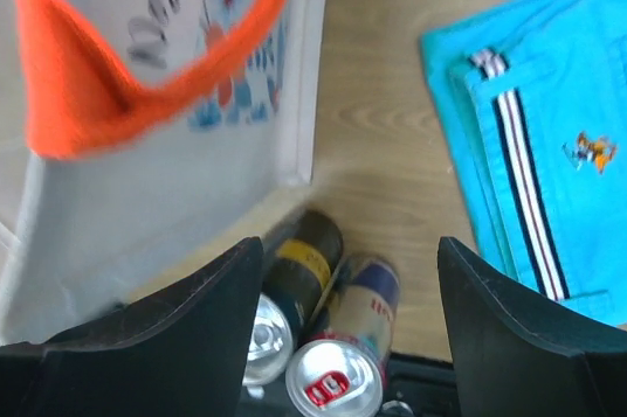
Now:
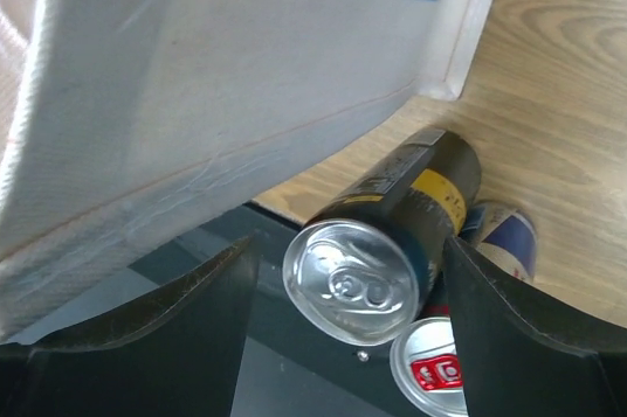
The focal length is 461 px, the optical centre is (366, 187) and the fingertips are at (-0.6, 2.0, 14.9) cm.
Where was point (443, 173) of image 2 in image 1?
[304, 240]
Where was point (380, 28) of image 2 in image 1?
[226, 151]
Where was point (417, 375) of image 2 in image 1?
[310, 396]
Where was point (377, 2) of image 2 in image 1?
[218, 132]
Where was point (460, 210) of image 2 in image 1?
[321, 265]
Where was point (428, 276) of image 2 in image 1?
[298, 315]
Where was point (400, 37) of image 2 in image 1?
[245, 152]
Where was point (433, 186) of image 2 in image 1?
[295, 251]
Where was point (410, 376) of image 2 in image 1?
[306, 399]
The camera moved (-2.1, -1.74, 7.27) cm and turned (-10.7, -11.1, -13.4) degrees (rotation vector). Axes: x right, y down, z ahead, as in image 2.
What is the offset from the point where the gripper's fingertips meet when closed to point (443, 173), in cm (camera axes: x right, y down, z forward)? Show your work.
In image 1: (304, 240)
Lens distortion: small
Corrected for the turn = (304, 240) rotated by (10.7, 11.1, 13.4) degrees = (393, 149)
Parallax in x = 393 - 443 = -50 px
Pixels from centre = 393 - 366 = 27 px
Depth = (focal length * move right - pixels from centre * move ahead) / parallax = (461 * (-2.1) - 27 * 7.27) / (-50) = (-968.1 - 196.29) / (-50) = -1164.39 / (-50) = 23.3 cm
Right of the camera = (x - centre x) * depth / focal length = (443 - 366) * 23.3 / 461 = 3.9 cm
Down from the camera = (y - centre y) * depth / focal length = (173 - 187) * 23.3 / 461 = -0.7 cm
From the fingertips = (right, down, depth) - fingertips = (3.9, -0.7, 23.3) - (-0.6, 2.0, 14.9) = (4.5, -2.7, 8.4) cm
Between the fingers? no
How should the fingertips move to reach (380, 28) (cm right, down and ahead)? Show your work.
In image 1: (226, 151)
Lens distortion: small
Corrected for the turn = (226, 151) rotated by (10.7, 11.1, 13.4) degrees = (337, 44)
Parallax in x = 337 - 380 = -43 px
Pixels from centre = 337 - 366 = -29 px
Depth = (focal length * move right - pixels from centre * move ahead) / parallax = (461 * (-2.1) - (-29) * 7.27) / (-43) = (-968.1 - (-210.83)) / (-43) = -757.27 / (-43) = 17.6 cm
Right of the camera = (x - centre x) * depth / focal length = (380 - 366) * 17.6 / 461 = 0.5 cm
Down from the camera = (y - centre y) * depth / focal length = (28 - 187) * 17.6 / 461 = -6.1 cm
From the fingertips = (right, down, depth) - fingertips = (0.5, -6.1, 17.6) - (-0.6, 2.0, 14.9) = (1.1, -8.1, 2.7) cm
Between the fingers? no
